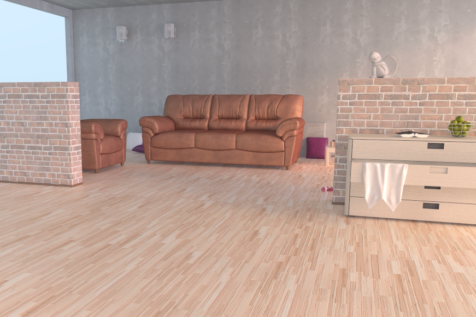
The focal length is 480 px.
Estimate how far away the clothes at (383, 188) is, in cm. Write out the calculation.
Edge pixels: (393, 163), (393, 211)
Physical span: about 33.8 cm
Apparent span = 211 - 163 = 48 px
Depth = focal length * physical span / apparent span = 480 * 33.8 / 48 = 338.0 cm
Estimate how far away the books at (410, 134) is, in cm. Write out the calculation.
Edge pixels: (396, 134), (429, 134)
Physical span: about 24.0 cm
Apparent span = 429 - 396 = 33 px
Depth = focal length * physical span / apparent span = 480 * 24.0 / 33 = 349.1 cm
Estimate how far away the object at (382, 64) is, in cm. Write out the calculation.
Edge pixels: (369, 61), (396, 61)
Physical span: about 22.0 cm
Apparent span = 396 - 369 = 27 px
Depth = focal length * physical span / apparent span = 480 * 22.0 / 27 = 391.1 cm
